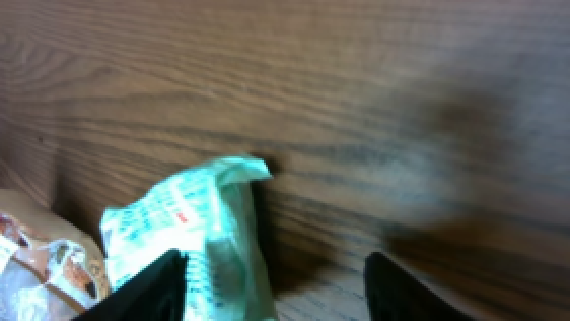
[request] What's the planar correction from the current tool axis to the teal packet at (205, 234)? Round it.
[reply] left 3 cm, up 1 cm
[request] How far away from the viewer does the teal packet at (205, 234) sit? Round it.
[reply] around 10 cm
